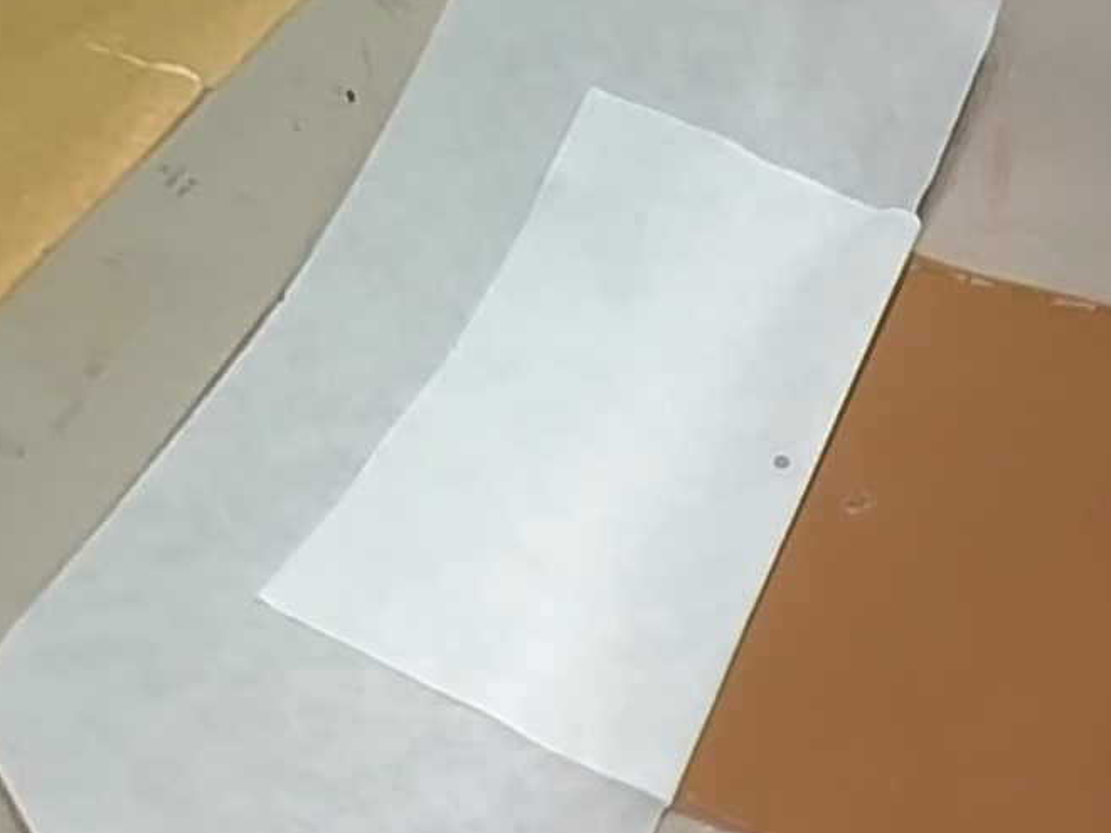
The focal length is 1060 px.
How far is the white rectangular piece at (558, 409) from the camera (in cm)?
31.8
